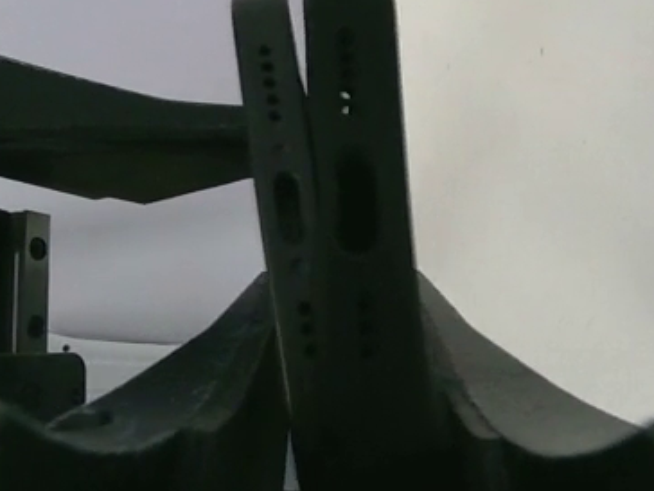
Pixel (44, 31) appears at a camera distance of 69.2 centimetres.
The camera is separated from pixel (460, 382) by 8.6 centimetres.
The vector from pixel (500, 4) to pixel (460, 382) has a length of 53.0 centimetres.
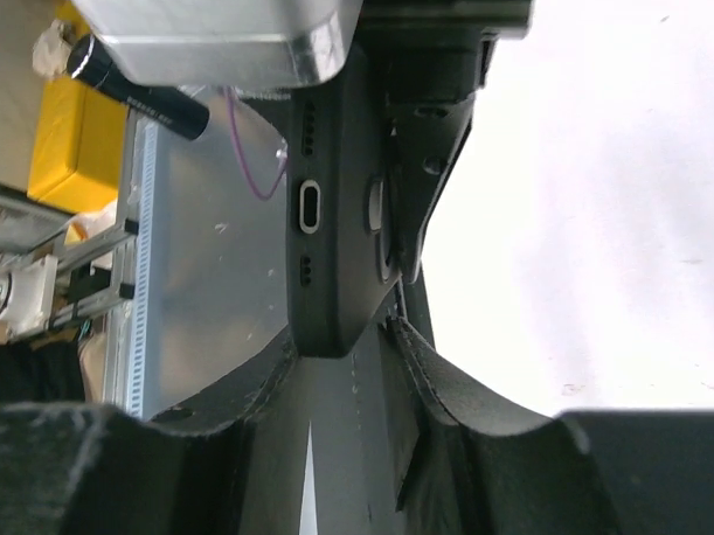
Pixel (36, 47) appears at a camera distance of 234.4 centimetres.
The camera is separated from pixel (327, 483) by 47.9 centimetres.
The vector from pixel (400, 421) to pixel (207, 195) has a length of 70.1 centimetres.
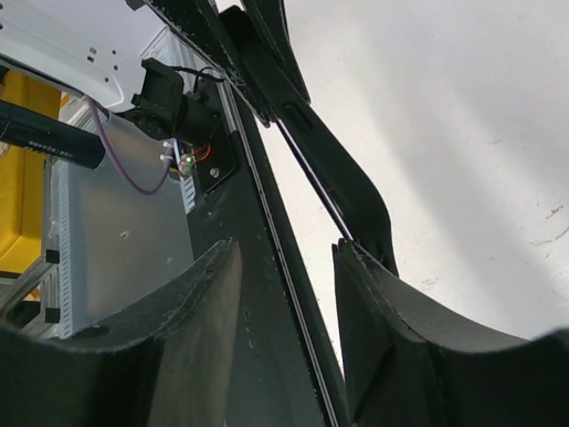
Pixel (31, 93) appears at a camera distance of 262.0 centimetres.
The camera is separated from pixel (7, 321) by 92.8 centimetres.
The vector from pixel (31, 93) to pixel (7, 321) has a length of 217.5 centimetres.
